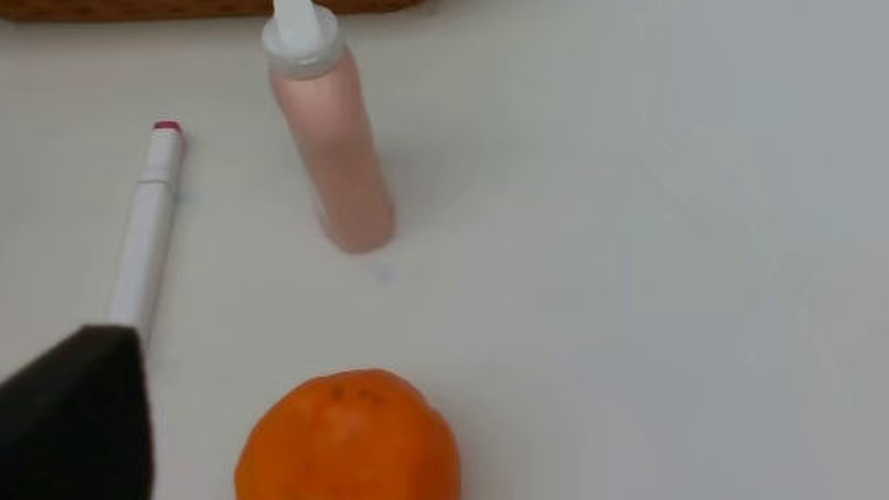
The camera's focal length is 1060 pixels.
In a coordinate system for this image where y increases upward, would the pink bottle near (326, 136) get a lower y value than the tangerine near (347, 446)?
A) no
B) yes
A

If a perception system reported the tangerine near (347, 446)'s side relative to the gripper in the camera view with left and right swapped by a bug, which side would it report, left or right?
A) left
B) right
B

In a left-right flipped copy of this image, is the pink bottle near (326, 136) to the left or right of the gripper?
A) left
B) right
B

